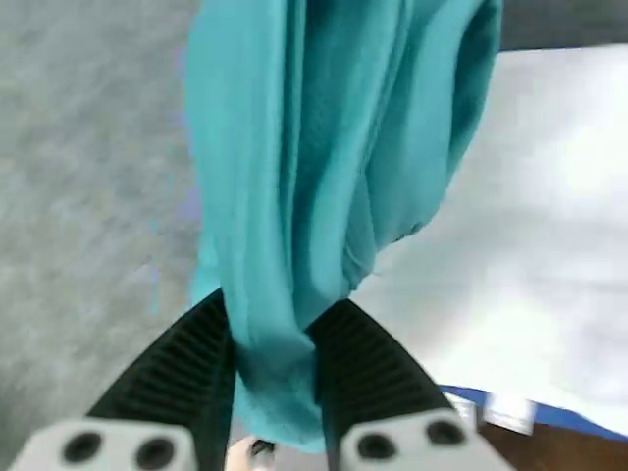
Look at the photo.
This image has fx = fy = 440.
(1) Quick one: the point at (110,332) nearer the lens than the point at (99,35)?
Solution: nope
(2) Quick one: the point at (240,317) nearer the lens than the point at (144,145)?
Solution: yep
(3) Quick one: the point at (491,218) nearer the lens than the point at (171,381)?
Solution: nope
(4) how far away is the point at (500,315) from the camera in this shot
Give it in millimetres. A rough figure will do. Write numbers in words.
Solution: two hundred thirteen millimetres
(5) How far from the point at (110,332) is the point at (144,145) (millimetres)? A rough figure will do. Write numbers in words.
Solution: one hundred fifteen millimetres
